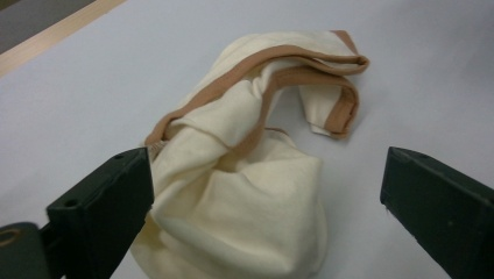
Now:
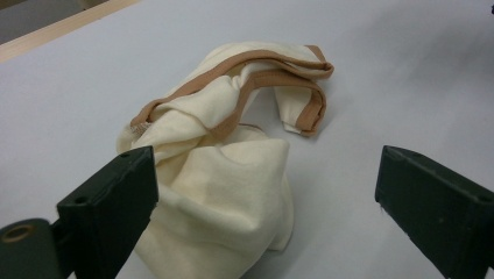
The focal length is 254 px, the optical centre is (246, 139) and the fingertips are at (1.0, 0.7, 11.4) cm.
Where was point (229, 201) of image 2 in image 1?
[259, 238]
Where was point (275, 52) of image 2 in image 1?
[300, 48]
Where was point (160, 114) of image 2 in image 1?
[175, 130]
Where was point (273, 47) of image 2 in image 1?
[297, 39]
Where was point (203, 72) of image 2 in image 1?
[219, 75]
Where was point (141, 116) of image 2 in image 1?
[155, 135]
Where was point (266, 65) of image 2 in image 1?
[290, 63]
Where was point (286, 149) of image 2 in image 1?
[319, 169]
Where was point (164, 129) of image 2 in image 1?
[182, 153]
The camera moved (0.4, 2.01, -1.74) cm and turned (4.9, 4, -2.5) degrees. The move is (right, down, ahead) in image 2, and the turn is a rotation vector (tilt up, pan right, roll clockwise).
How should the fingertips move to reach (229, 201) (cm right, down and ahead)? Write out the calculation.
Match in image 1: (259, 238)
Lens distortion: small
Corrected for the turn = (259, 238) rotated by (-4.9, -4, 2.5) degrees = (236, 264)
Disparity in y = 264 - 201 = 63 px
Pixels from centre = 264 - 139 = 125 px
Depth = (focal length * move down - pixels from centre * move ahead) / disparity = (254 * 2.01 - 125 * (-1.74)) / 63 = (510.54 - (-217.5)) / 63 = 728.04 / 63 = 11.6 cm
Right of the camera = (x - centre x) * depth / focal length = (229 - 246) * 11.6 / 254 = -0.8 cm
Down from the camera = (y - centre y) * depth / focal length = (201 - 139) * 11.6 / 254 = 2.8 cm
Offset = (right, down, depth) - fingertips = (-0.8, 2.8, 11.6) - (1.0, 0.7, 11.4) = (-1.8, 2.1, 0.2) cm
If I closed now, would that point be between the fingertips? no
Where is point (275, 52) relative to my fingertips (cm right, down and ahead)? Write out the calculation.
Match in image 1: (300, 48)
Lens distortion: small
Corrected for the turn = (300, 48) rotated by (-4.9, -4, 2.5) degrees = (284, 75)
Disparity in y = 75 - 52 = 23 px
Pixels from centre = 75 - 139 = -64 px
Depth = (focal length * move down - pixels from centre * move ahead) / disparity = (254 * 2.01 - (-64) * (-1.74)) / 23 = (510.54 - 111.36) / 23 = 399.18 / 23 = 17.4 cm
Right of the camera = (x - centre x) * depth / focal length = (275 - 246) * 17.4 / 254 = 2.0 cm
Down from the camera = (y - centre y) * depth / focal length = (52 - 139) * 17.4 / 254 = -6.0 cm
Offset = (right, down, depth) - fingertips = (2.0, -6.0, 17.4) - (1.0, 0.7, 11.4) = (1.0, -6.7, 6.0) cm
If I closed now, would that point be between the fingertips? no
